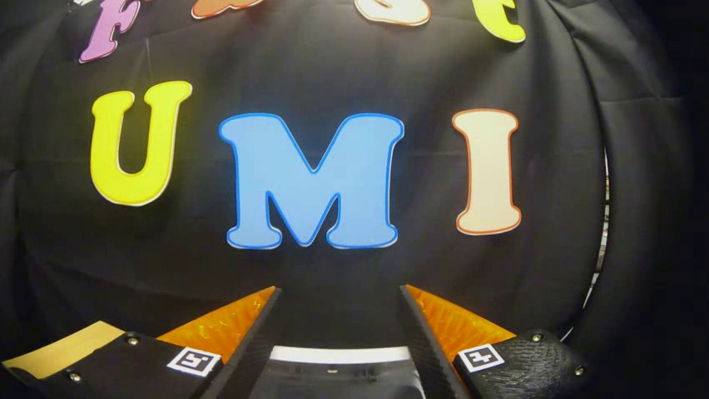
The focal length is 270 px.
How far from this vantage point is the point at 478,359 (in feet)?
0.222

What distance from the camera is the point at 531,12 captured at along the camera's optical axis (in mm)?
519

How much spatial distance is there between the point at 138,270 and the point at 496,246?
0.824 m

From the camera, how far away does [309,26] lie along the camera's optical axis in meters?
0.469

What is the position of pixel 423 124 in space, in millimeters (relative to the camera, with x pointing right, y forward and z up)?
(144, 514, 172)

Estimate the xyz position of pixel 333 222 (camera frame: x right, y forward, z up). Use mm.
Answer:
(-39, 499, -50)

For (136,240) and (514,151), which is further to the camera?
(514,151)

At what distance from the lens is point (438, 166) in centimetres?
52.2

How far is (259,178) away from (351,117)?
218 millimetres

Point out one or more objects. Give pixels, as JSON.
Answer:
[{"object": "table", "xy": [63, 346]}]

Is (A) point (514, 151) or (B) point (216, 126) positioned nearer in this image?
(B) point (216, 126)

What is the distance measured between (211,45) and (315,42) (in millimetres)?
239

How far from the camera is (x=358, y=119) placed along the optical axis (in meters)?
0.495

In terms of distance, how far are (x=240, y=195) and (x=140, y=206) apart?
0.812 feet

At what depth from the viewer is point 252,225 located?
18.88 inches

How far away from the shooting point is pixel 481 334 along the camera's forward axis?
92mm

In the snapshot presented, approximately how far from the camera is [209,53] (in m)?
0.436

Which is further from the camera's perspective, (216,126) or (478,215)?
(478,215)
